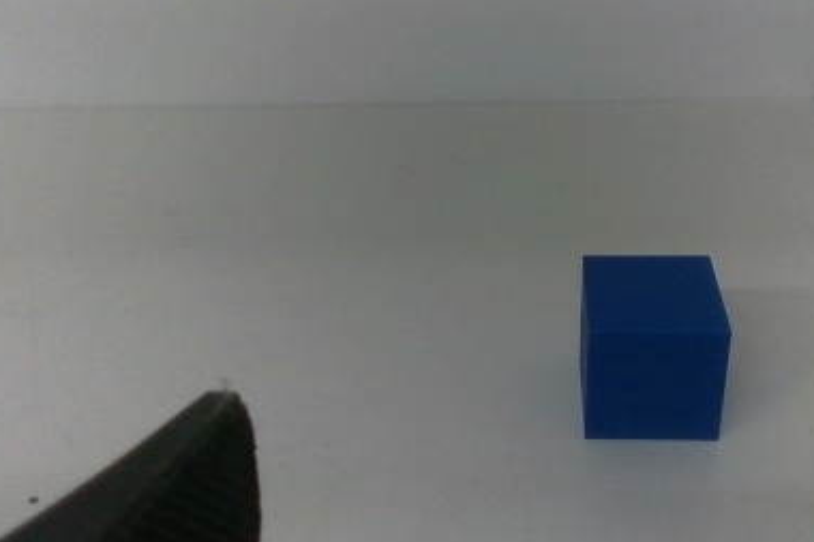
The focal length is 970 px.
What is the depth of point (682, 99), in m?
0.65
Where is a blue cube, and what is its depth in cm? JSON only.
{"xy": [652, 348], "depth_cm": 33.3}
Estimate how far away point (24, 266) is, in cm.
47.1
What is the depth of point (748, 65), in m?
0.64
